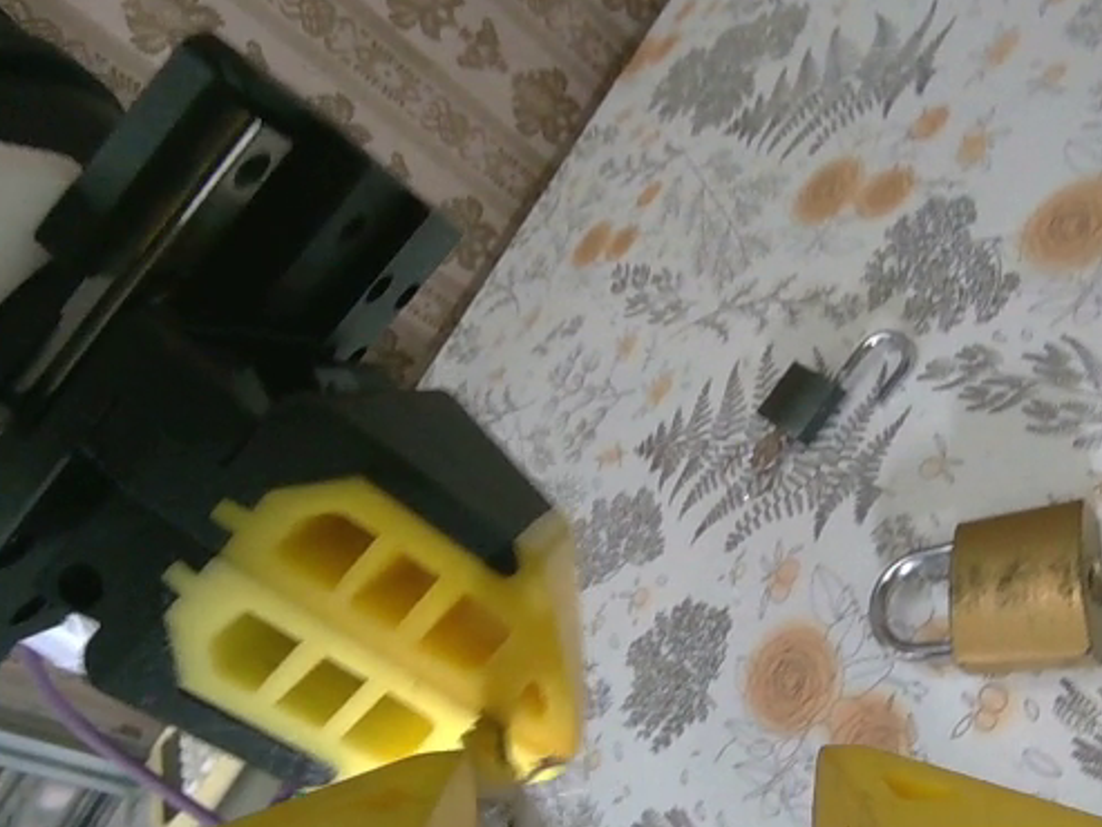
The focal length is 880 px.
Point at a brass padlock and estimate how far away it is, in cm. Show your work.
Pixel: (1022, 571)
Opposite edges: (980, 521), (994, 670)
Size in pixels = √((994 − 980)² + (670 − 521)²) = 150 px
Physical size ≈ 4.5 cm
Distance = focal length × physical size / size in pixels = 880 × 4.5 / 150 = 26.4 cm
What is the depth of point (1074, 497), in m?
0.27
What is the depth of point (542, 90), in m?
0.80
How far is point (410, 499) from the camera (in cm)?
11.7
